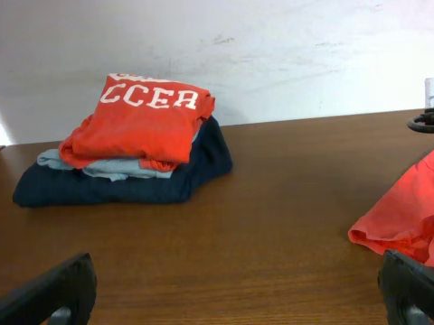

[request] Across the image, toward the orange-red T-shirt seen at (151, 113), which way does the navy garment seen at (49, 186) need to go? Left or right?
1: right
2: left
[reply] 1: right
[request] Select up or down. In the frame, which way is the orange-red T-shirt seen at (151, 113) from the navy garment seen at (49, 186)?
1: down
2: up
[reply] 2: up
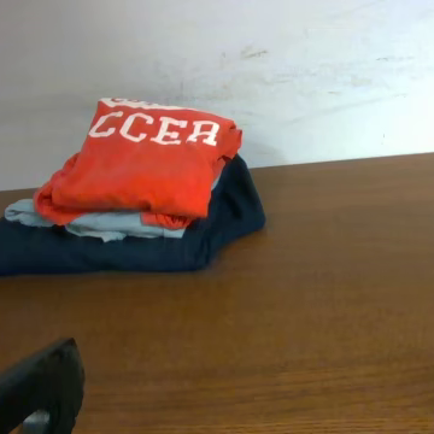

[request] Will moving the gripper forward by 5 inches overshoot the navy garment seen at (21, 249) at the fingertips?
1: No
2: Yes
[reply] 1: No
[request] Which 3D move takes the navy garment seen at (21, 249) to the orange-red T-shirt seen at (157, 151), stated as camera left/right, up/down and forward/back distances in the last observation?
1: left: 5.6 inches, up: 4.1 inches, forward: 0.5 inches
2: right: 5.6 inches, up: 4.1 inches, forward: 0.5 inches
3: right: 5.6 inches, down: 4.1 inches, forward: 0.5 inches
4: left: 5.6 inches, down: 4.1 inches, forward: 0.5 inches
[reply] 2: right: 5.6 inches, up: 4.1 inches, forward: 0.5 inches
